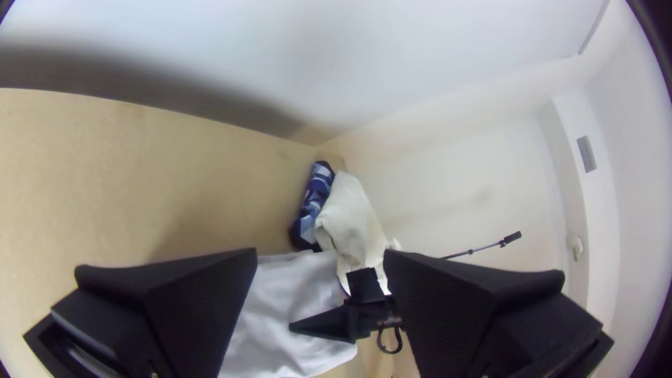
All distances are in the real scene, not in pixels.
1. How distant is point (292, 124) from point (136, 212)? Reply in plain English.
It comes to 27.7 inches.
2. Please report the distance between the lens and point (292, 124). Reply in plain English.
I'd say 33.5 inches.
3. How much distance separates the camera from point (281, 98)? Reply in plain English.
Approximately 25.9 inches.
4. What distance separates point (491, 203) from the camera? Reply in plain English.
The depth is 59.5 inches.
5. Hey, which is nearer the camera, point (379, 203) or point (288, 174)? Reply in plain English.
It's point (288, 174).
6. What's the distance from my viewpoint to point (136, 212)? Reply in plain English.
About 8.3 inches from the camera.
